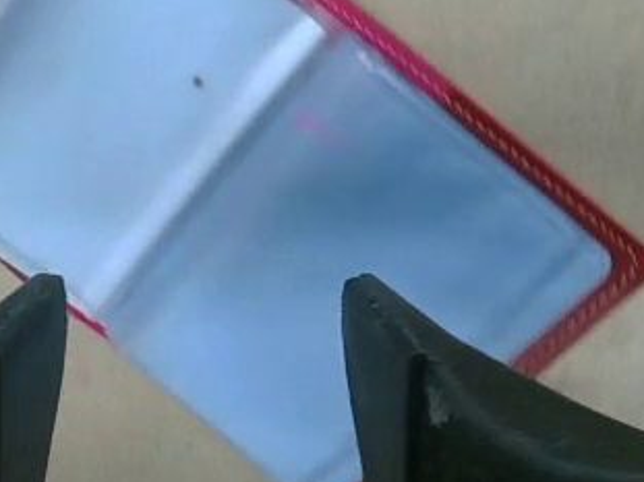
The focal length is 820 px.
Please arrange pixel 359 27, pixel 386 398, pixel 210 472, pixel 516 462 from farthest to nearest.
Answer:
pixel 210 472
pixel 359 27
pixel 386 398
pixel 516 462

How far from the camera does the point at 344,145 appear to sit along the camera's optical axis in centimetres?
17.4

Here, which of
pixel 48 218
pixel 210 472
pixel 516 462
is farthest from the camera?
pixel 210 472

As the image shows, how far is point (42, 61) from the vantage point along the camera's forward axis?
0.580 ft

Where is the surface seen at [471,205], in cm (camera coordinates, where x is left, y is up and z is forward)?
(-3.1, 0.8, 17.6)

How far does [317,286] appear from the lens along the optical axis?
18.8 centimetres

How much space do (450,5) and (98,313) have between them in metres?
0.112

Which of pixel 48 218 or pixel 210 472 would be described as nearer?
pixel 48 218

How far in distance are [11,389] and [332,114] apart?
0.306 ft

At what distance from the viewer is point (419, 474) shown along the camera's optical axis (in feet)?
0.334

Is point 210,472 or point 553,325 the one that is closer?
point 553,325

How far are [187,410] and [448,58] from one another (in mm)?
111

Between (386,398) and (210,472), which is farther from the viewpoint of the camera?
(210,472)

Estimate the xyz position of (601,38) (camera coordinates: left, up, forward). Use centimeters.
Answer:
(-5.4, 4.0, 16.6)

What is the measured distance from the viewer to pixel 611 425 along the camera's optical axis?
3.44 inches

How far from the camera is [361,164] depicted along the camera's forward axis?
0.175 m

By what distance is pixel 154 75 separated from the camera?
0.174 meters

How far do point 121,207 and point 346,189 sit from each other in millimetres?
53

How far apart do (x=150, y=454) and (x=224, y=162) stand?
0.297 feet

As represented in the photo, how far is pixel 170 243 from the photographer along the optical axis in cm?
18.9

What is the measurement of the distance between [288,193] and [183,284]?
0.036 m

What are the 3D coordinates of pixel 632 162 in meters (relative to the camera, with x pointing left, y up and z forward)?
(-0.063, 0.016, 0.175)

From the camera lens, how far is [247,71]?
17.1 centimetres
